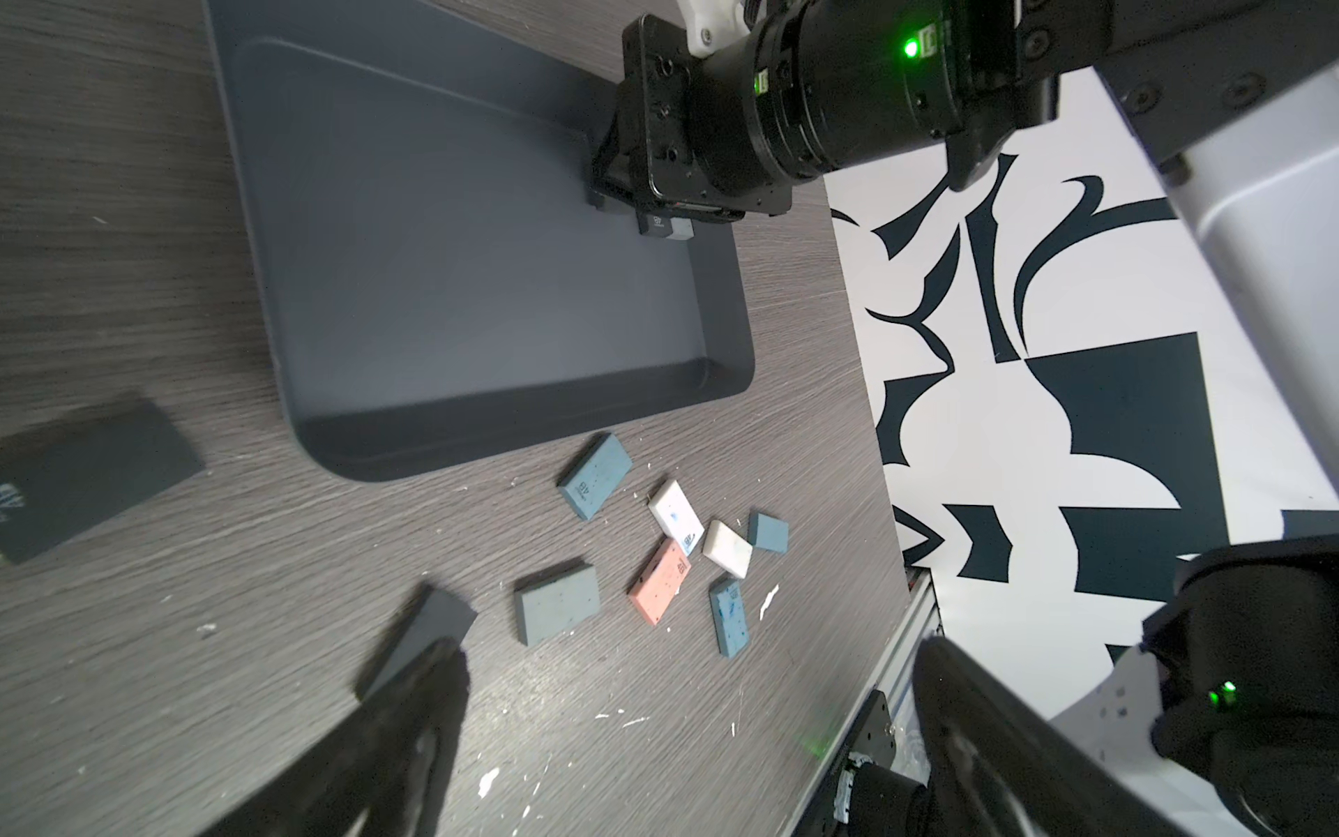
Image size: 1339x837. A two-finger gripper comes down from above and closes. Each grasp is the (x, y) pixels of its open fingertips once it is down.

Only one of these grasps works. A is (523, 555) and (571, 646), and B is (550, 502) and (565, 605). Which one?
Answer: A

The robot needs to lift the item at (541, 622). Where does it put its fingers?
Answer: [[550, 553], [560, 647]]

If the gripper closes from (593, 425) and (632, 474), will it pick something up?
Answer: No

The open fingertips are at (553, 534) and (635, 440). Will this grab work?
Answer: Yes

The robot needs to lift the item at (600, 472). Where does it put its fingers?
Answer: [[548, 527], [636, 443]]

